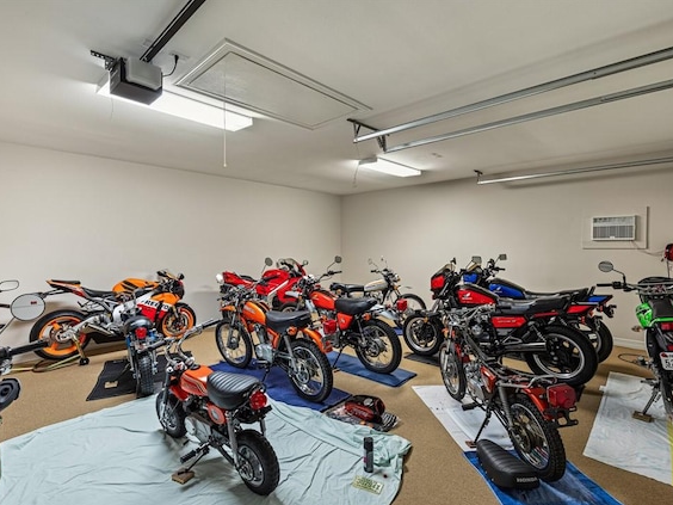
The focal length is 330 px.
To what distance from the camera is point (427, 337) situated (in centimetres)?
433

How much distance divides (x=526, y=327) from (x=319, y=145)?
9.59 feet

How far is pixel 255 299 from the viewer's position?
3613 mm

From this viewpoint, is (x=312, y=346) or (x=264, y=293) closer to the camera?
(x=312, y=346)

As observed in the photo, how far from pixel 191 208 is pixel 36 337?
2.69 meters

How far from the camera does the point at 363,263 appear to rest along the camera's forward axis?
306 inches

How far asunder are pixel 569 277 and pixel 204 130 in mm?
5544

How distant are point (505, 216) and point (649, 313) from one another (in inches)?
136

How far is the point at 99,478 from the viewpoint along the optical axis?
198 centimetres

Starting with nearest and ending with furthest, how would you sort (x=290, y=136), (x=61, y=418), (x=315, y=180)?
(x=61, y=418), (x=290, y=136), (x=315, y=180)

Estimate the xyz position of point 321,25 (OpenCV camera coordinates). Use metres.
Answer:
(-0.09, -1.23, 1.79)

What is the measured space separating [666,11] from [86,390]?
5095mm

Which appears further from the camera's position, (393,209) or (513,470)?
(393,209)

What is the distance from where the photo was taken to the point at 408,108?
2897 mm

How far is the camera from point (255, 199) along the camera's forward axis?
6372 millimetres

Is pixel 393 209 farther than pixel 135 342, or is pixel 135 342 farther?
pixel 393 209

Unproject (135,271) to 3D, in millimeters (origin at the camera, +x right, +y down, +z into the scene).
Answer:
(-3040, 286, 4836)

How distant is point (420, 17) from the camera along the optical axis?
5.75 feet

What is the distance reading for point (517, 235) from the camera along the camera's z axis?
5.71 meters

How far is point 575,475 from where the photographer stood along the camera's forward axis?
2.11 m

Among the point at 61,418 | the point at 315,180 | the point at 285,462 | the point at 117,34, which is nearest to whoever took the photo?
the point at 117,34

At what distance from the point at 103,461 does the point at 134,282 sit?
2936 mm

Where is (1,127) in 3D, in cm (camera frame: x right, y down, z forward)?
(-348, -130, 326)
